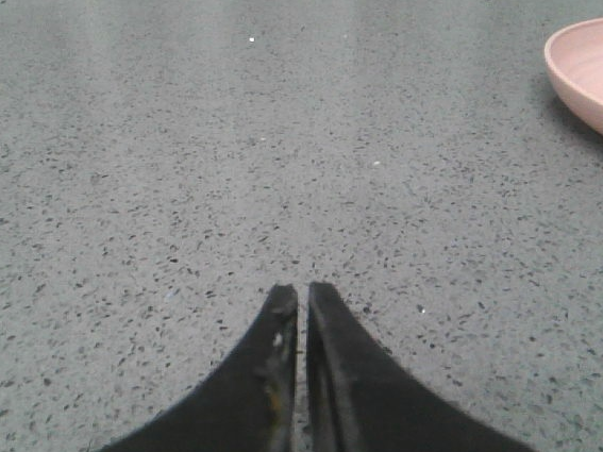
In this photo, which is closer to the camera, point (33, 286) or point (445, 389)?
point (445, 389)

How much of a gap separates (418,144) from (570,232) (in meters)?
0.087

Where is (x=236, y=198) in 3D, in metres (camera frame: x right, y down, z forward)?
(-0.029, -0.012, 0.233)

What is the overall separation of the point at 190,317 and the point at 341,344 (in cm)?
10.3

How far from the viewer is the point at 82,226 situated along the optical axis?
219mm

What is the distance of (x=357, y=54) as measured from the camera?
0.375 meters

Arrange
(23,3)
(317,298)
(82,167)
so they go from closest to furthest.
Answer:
(317,298), (82,167), (23,3)

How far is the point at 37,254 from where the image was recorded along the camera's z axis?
205 mm

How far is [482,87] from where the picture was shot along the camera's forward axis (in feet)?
1.053

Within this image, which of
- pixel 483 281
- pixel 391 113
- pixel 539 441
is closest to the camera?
pixel 539 441

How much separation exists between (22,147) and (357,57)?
0.732 ft

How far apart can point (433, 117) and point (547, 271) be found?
0.126m

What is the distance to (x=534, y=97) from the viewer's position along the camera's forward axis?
307mm

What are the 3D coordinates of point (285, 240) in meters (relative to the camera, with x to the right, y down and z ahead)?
(-0.006, 0.006, 0.209)

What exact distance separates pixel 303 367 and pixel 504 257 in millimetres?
119

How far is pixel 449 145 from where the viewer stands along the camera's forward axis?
0.872ft

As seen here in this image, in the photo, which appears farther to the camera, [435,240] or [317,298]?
[435,240]

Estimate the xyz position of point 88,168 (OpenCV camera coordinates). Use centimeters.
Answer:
(-10.4, -2.8, 25.6)

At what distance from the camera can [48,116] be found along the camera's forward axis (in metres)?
0.303

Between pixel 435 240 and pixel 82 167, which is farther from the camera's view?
pixel 82 167

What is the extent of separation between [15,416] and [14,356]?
0.023 metres

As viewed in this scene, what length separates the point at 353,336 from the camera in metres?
0.088

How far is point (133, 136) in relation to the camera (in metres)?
0.281
